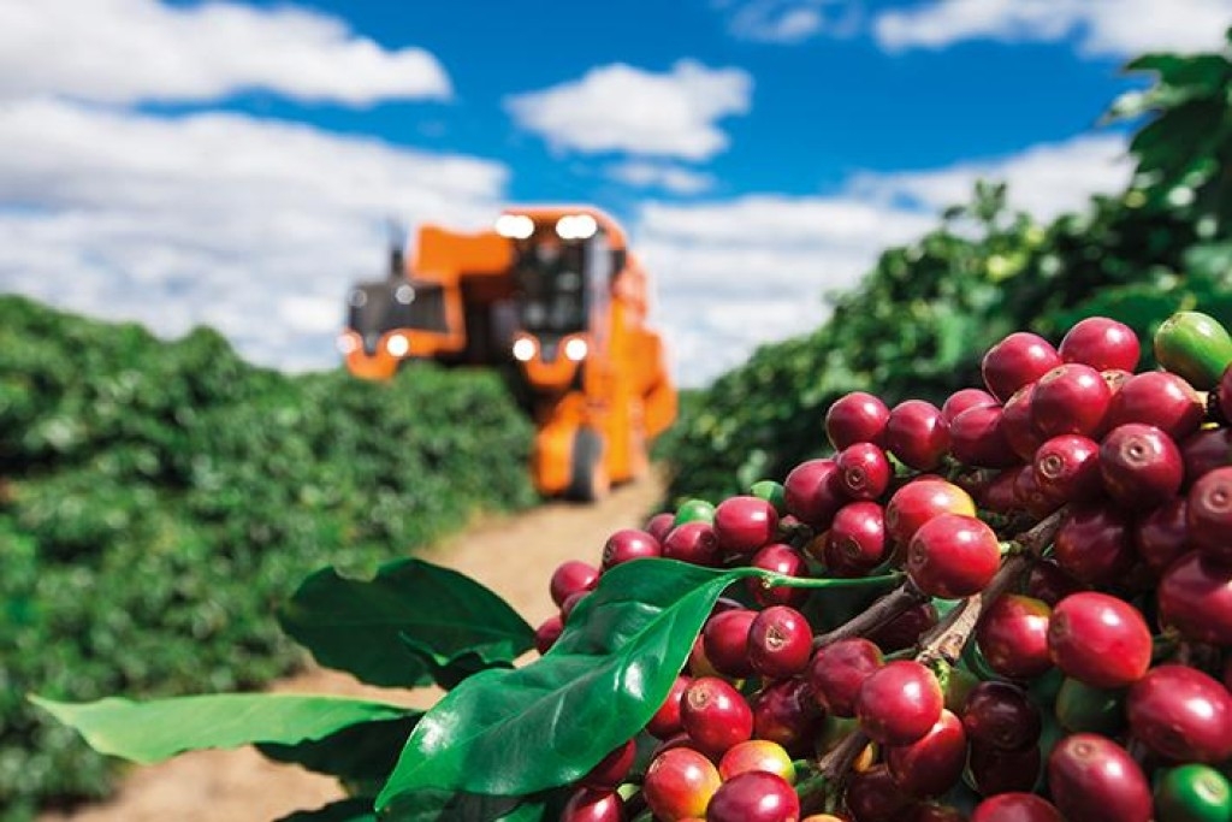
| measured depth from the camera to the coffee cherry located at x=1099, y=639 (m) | 0.229 |
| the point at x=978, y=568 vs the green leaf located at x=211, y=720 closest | point at x=978, y=568 |
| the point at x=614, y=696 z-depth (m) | 0.260 |
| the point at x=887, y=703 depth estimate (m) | 0.237 |
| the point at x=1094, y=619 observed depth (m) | 0.230 |
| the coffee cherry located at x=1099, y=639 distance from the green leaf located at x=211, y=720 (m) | 0.174 |
